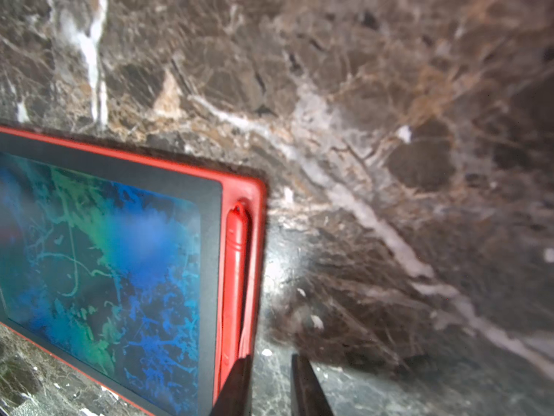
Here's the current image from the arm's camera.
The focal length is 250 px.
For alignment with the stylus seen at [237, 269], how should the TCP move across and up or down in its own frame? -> left by 1.2 centimeters / up by 3.3 centimeters
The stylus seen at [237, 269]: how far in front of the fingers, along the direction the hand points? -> 1.3 centimeters
